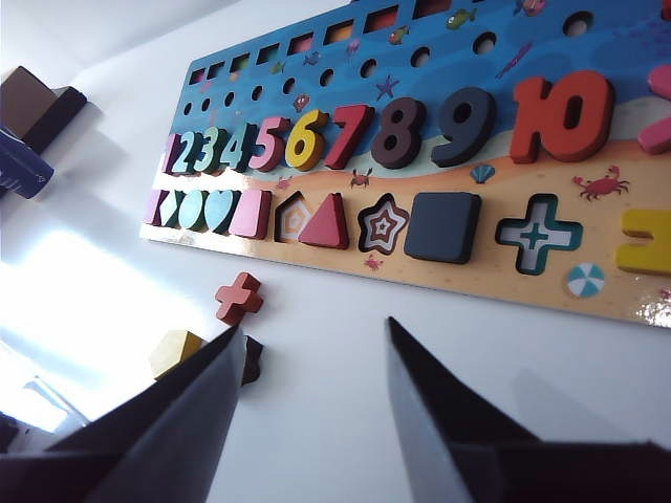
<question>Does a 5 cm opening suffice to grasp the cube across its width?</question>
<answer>Yes.</answer>
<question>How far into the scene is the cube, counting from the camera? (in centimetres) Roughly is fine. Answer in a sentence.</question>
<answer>That's 22 cm.</answer>
